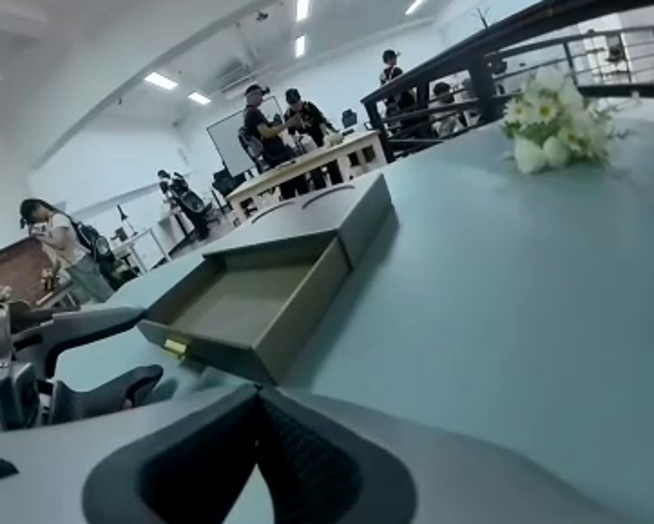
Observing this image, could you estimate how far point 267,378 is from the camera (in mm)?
179

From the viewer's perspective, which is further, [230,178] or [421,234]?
[230,178]

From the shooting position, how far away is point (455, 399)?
13.3 centimetres

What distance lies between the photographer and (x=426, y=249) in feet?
0.89

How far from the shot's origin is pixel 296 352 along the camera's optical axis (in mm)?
199

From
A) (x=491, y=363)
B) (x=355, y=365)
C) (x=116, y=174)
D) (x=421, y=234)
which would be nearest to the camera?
(x=491, y=363)

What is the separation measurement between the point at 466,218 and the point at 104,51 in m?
3.08

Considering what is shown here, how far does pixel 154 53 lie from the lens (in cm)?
167.1

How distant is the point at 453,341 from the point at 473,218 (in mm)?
170

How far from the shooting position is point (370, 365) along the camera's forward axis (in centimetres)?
17.3

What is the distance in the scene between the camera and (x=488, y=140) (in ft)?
1.71

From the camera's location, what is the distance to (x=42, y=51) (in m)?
1.36

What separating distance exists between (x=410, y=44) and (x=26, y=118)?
6.32 m

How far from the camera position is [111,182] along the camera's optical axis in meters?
3.18

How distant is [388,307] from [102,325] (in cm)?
21.6

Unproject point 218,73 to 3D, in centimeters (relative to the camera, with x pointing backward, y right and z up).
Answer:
(-450.8, -198.7, 382.2)

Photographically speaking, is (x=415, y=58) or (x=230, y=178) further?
(x=415, y=58)

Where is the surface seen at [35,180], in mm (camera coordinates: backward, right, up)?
(-1921, -3250, 963)

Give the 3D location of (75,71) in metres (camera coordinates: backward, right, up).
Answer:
(-1.555, -2.269, 1.876)

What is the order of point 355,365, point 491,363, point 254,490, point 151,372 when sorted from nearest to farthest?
point 254,490 → point 491,363 → point 355,365 → point 151,372

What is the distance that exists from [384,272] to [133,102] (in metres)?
6.01

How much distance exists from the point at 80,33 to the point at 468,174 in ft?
10.92

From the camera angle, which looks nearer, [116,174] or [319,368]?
[319,368]
